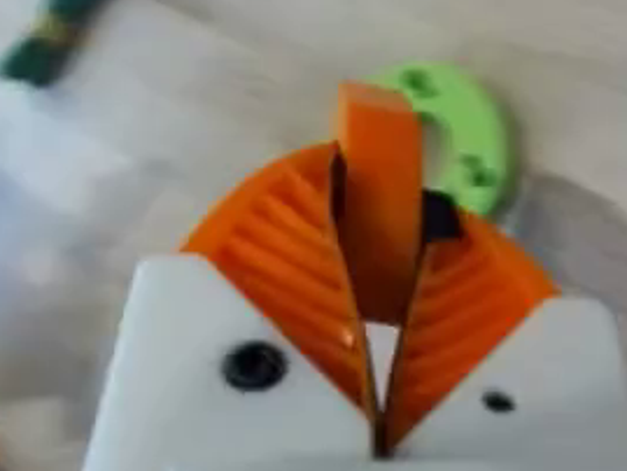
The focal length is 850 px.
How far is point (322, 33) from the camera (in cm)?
45.6
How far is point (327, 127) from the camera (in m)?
0.441
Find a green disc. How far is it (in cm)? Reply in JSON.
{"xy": [441, 89], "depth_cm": 40.0}
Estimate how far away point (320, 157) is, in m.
0.188
